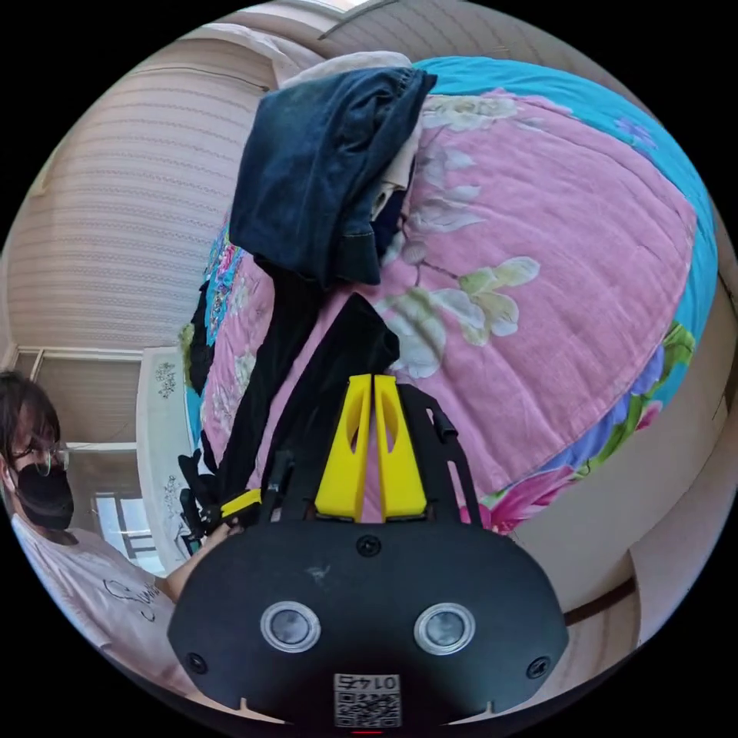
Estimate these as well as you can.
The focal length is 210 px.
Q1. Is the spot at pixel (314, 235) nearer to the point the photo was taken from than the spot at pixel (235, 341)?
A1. yes

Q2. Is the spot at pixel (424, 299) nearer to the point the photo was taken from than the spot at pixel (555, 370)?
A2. no

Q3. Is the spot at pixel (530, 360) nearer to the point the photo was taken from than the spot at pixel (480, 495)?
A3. yes

